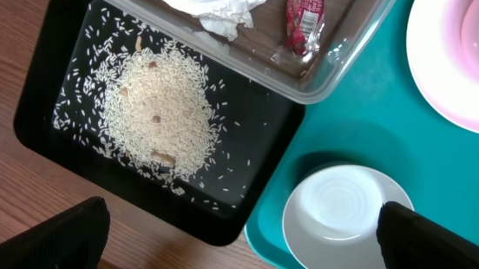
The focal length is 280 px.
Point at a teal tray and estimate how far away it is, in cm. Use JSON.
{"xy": [374, 127], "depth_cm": 29.2}
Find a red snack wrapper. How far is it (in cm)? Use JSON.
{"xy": [306, 0], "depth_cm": 24.3}
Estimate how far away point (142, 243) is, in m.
0.35
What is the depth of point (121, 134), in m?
0.33
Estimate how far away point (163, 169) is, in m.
0.33
